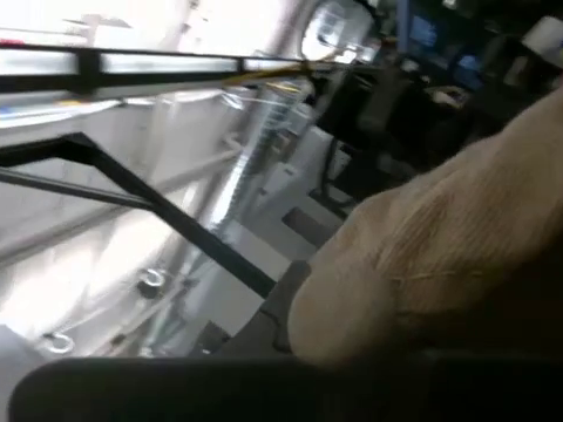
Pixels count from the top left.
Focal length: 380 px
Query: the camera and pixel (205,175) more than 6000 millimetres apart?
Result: no
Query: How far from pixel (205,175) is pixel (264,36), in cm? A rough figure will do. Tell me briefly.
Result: Taking depth into account, pixel (264,36) and pixel (205,175) are 168 centimetres apart.
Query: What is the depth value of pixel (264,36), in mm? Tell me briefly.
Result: The estimated depth of pixel (264,36) from the camera is 3626 millimetres.
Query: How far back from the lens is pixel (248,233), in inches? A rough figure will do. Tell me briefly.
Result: The z-distance from the camera to pixel (248,233) is 212 inches.
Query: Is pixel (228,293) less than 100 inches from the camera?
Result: no
